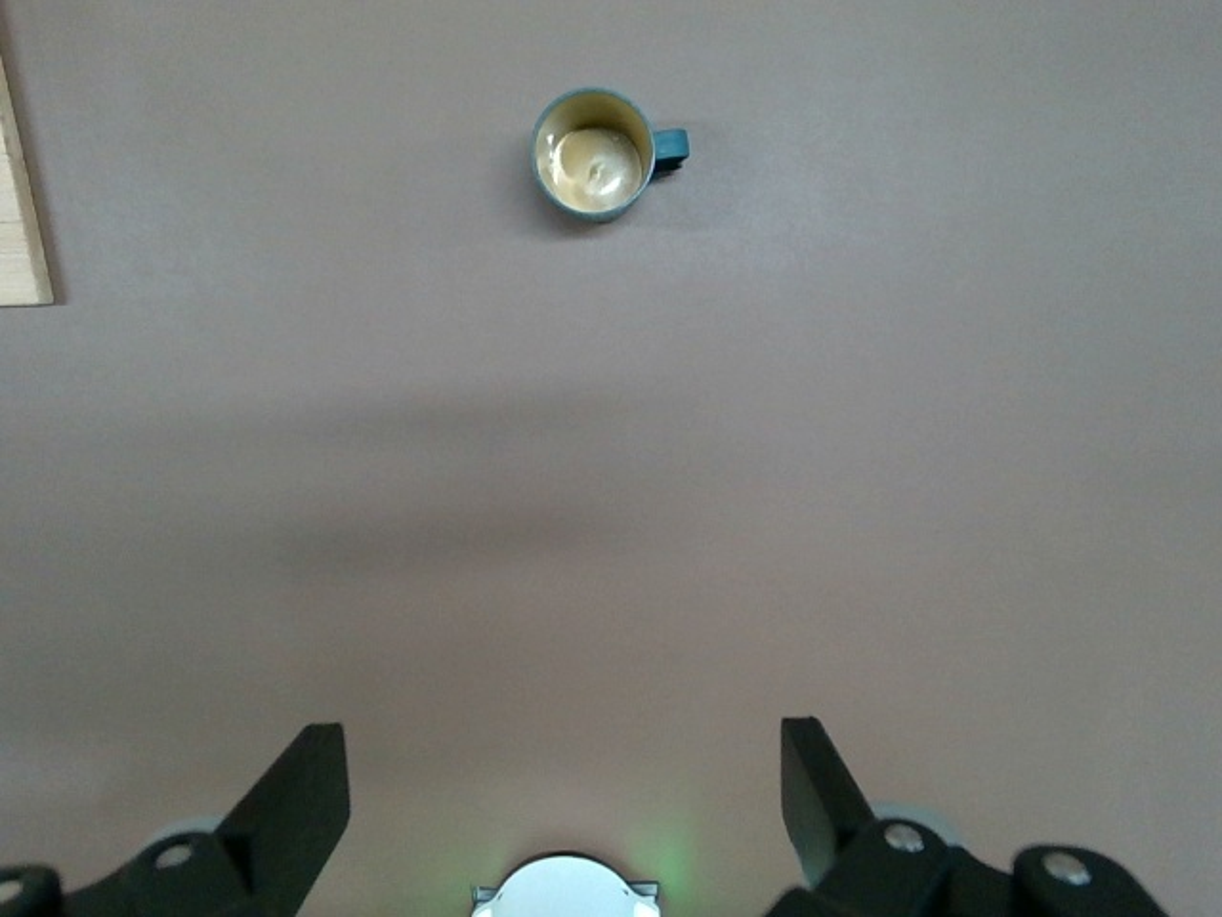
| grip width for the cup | 9.5 centimeters |
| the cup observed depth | 57.7 centimeters |
